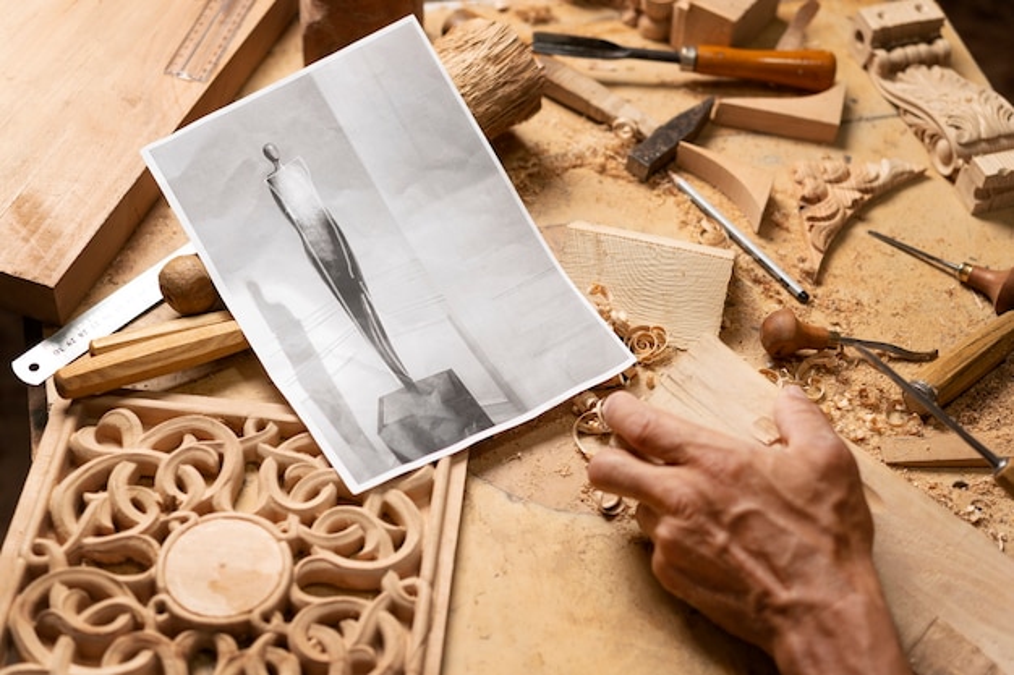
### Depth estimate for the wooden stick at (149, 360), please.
I'd estimate 112.1 cm.

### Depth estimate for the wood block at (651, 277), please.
I'd estimate 121.1 cm.

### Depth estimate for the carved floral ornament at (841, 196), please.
I'd estimate 130.3 cm.

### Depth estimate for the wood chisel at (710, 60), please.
I'd estimate 137.5 cm.

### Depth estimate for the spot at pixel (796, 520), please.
I'd estimate 103.1 cm.

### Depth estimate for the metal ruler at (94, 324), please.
I'd estimate 116.7 cm.

